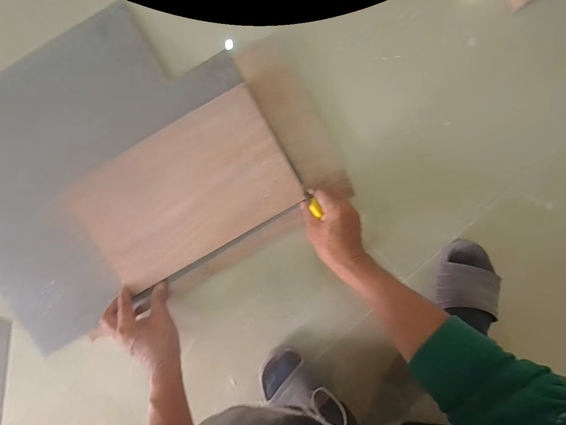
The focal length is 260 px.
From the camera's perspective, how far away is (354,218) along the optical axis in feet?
1.285

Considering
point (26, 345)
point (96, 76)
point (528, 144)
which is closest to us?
point (96, 76)

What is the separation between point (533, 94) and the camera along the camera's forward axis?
0.560 metres

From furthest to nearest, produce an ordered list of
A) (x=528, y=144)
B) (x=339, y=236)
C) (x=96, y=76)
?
(x=528, y=144), (x=96, y=76), (x=339, y=236)

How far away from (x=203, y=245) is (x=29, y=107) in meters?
0.354

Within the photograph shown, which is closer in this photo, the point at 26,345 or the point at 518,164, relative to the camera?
the point at 26,345

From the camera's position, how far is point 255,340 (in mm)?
489

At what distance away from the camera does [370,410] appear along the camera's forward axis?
0.488 metres

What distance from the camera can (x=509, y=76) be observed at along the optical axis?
58.5 cm

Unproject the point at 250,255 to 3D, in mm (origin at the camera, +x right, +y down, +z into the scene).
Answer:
(-58, 75, 462)

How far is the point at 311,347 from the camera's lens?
0.487 metres

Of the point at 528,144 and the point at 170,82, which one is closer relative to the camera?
the point at 170,82

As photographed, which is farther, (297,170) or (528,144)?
(528,144)

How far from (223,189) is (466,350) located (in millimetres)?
373

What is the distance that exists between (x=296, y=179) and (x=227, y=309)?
0.267 metres

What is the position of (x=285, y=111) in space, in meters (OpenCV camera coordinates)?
(0.004, -0.165, 0.429)

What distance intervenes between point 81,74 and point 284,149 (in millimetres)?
336

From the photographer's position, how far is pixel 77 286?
447mm

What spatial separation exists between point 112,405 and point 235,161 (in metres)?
0.511

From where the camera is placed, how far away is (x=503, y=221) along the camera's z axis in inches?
24.34

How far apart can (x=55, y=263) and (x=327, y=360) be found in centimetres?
49.9

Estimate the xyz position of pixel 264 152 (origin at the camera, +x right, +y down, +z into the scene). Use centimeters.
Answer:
(-2.9, -9.6, 41.8)

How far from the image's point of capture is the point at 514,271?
2.063 feet
